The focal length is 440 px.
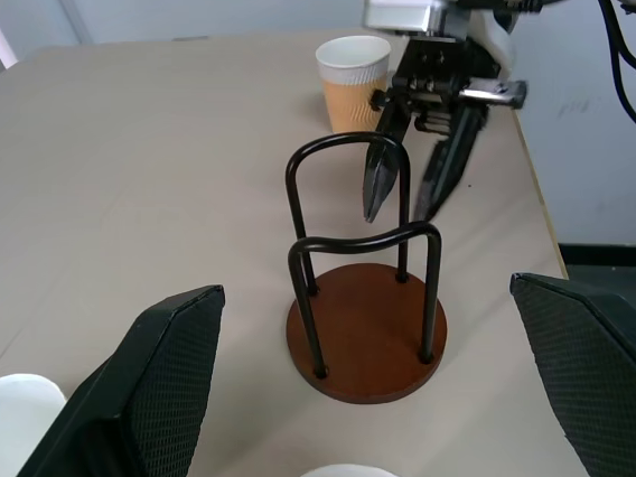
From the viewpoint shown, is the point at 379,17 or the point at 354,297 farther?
the point at 354,297

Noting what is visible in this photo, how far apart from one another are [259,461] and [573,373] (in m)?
0.193

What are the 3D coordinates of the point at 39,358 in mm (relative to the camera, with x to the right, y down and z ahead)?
(-184, 80, 286)

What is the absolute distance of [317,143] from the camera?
0.734 feet

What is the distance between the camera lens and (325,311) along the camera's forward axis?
10.69 inches

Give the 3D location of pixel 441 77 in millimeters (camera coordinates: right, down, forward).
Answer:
(67, -86, 236)

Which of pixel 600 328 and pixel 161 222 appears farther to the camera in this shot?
pixel 161 222

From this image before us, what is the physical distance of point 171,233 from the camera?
0.351 metres

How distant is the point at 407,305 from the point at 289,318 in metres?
0.072

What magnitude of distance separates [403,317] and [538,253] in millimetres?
116

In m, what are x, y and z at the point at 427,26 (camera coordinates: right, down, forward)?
(0.046, -0.090, 0.186)

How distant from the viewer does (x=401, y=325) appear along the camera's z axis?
0.259 metres

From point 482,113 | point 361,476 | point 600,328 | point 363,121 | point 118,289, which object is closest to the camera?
point 600,328

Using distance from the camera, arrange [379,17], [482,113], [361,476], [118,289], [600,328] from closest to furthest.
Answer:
1. [600,328]
2. [361,476]
3. [379,17]
4. [482,113]
5. [118,289]

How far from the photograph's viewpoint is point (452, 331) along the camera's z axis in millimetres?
272

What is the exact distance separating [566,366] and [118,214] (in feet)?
1.207

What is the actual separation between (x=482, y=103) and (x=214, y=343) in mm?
199

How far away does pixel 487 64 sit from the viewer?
24.2cm

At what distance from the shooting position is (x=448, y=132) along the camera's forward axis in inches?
10.49

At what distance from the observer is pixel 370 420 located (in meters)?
0.239

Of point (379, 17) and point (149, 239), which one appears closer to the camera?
point (379, 17)

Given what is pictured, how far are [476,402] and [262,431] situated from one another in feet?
0.390

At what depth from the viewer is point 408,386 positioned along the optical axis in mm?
236
